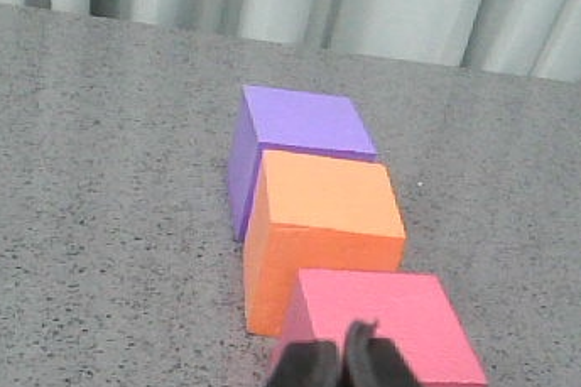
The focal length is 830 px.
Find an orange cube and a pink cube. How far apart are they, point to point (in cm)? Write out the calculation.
Orange cube: pixel (326, 213), depth ~ 34.9 cm
Pink cube: pixel (409, 306), depth ~ 31.3 cm
Offset across the image ~ 4.7 cm
Depth offset = 34.9 - 31.3 = 3.6 cm
Straight-line distance = sqrt(offset across the image**2 + depth offset**2) = sqrt(4.7**2 + 3.6**2) = 5.9 cm
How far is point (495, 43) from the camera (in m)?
0.72
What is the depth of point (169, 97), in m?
0.53
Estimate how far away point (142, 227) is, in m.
0.41
